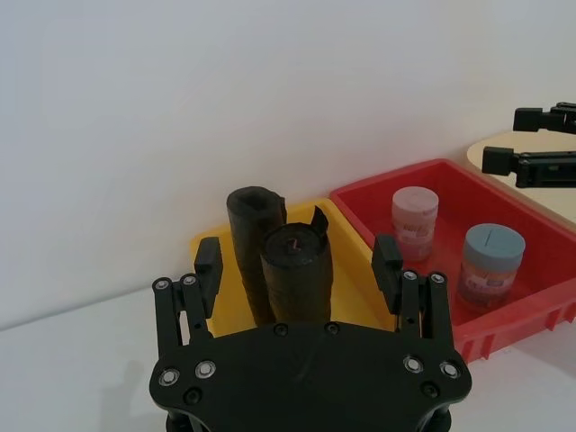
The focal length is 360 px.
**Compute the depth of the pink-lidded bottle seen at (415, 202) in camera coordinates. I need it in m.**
approximately 0.390 m

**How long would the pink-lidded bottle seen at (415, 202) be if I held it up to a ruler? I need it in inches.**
approximately 3.4 in

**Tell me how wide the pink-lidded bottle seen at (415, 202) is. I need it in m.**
approximately 0.045 m

